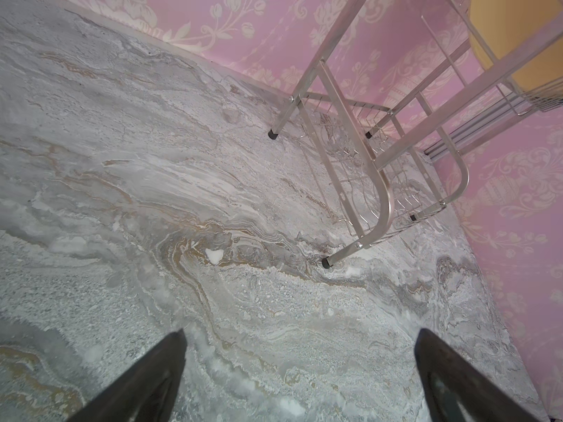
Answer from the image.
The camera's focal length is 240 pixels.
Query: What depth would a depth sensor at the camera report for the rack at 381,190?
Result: 0.261 m
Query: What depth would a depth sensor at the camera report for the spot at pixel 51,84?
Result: 0.283 m
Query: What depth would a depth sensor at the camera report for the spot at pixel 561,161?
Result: 0.540 m
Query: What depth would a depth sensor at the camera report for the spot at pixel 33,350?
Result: 0.198 m
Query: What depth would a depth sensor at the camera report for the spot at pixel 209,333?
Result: 0.256 m
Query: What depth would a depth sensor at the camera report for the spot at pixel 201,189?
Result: 0.318 m
